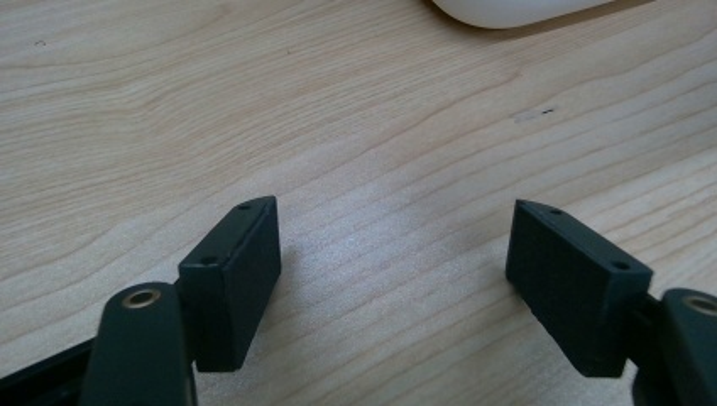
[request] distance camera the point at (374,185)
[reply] I'd say 4.8 in.
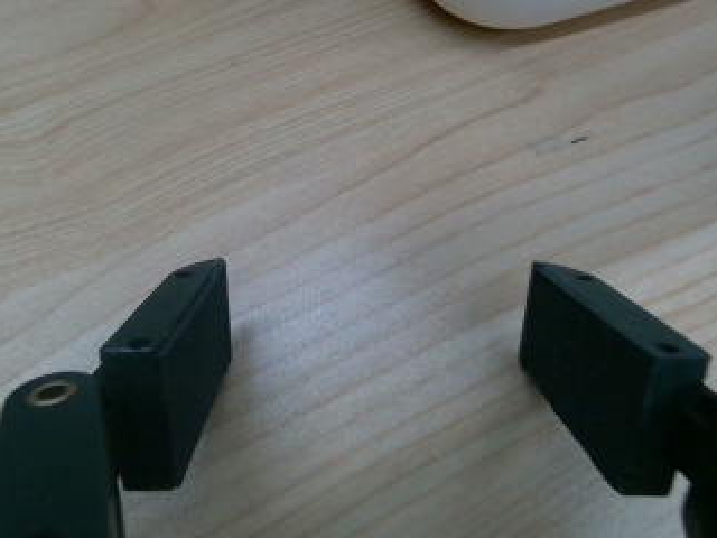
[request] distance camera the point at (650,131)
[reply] I'd say 5.7 in.
